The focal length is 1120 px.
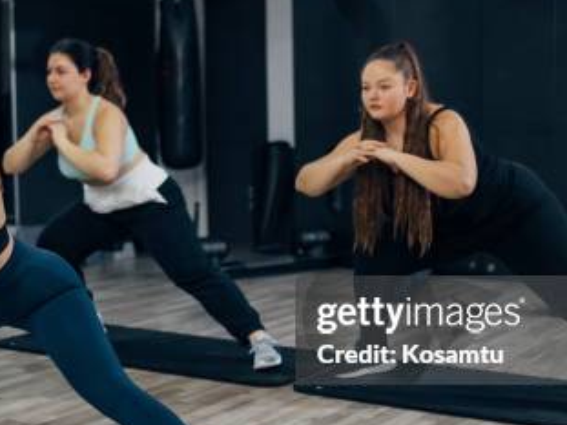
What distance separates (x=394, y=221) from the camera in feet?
9.98

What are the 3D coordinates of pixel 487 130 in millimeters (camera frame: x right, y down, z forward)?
(993, -401, 5566)

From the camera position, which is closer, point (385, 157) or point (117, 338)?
point (385, 157)

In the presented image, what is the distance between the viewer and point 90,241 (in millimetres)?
3609

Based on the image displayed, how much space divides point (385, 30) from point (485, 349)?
2.28 m

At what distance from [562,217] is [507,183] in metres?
0.18

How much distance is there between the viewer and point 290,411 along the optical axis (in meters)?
3.15

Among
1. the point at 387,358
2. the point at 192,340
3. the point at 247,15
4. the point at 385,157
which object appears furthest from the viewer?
the point at 247,15

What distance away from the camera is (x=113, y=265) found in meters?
6.37

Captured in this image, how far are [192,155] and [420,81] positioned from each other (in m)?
3.86

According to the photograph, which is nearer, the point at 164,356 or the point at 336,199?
the point at 164,356

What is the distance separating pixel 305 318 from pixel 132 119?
2658mm

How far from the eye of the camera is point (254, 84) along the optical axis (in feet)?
23.6

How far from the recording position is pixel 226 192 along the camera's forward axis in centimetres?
729

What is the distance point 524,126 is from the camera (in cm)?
547

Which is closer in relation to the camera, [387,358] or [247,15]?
[387,358]

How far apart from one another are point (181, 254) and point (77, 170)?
415 mm

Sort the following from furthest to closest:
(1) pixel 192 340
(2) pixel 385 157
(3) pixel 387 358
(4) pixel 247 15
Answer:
(4) pixel 247 15 → (1) pixel 192 340 → (3) pixel 387 358 → (2) pixel 385 157

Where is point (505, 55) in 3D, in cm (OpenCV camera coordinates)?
(107, -75, 548)

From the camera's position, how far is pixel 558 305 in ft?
9.38

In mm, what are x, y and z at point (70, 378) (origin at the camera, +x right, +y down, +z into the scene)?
(-423, 330, 2202)

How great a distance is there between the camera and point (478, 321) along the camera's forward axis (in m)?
4.49

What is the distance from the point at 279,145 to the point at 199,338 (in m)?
2.61
